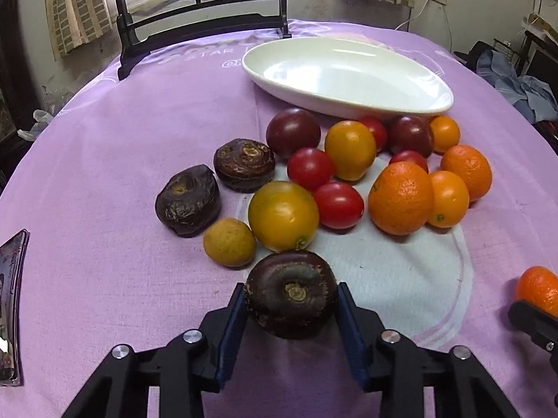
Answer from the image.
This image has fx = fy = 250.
If the purple printed cloth seen at (108,276) were pushed to the left in the image, would it end up nearer the photo's centre?
no
If the purple printed cloth seen at (108,276) had to be moved to sit on the centre marker, should it go left or right?
right
